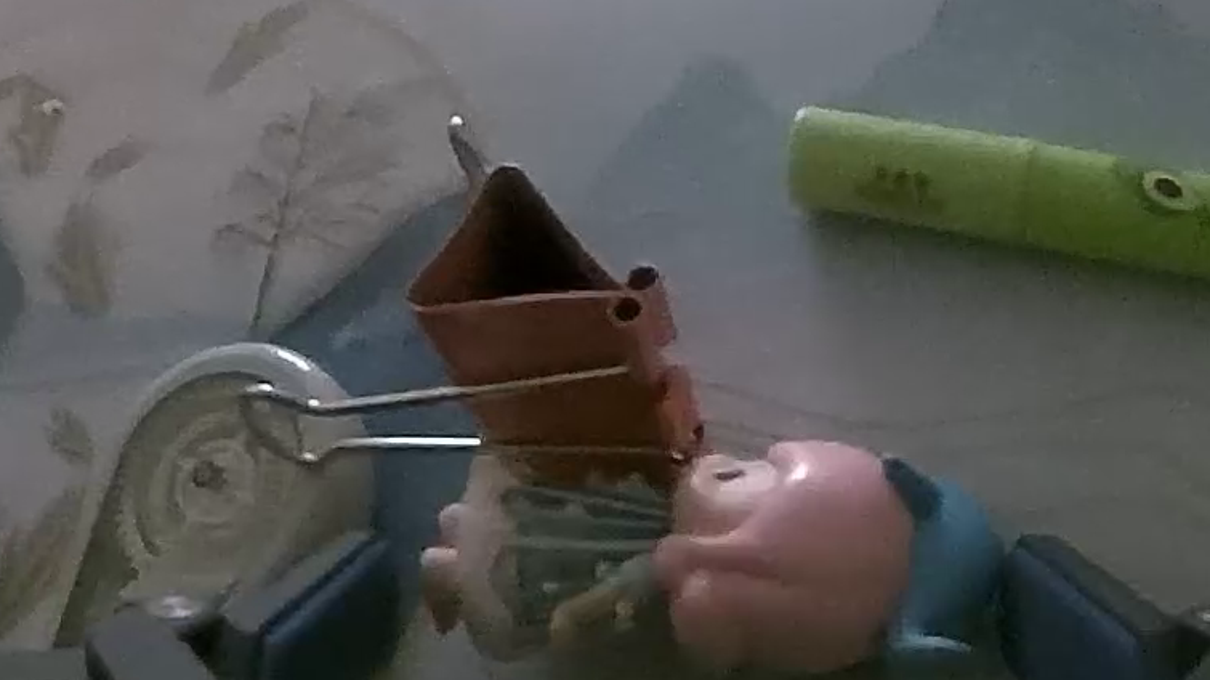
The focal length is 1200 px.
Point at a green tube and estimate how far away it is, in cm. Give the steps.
Position in the image: (1000, 188)
Edge pixels: (1024, 245), (1043, 143)
Size in pixels = sqrt((1043 - 1024)^2 + (245 - 143)^2) = 104 px
Real size ≈ 1.6 cm
Depth = focal length * real size / size in pixels = 1200 * 1.6 / 104 = 18.5 cm
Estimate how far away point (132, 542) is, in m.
0.18
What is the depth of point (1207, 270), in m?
0.17
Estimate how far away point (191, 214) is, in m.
0.24
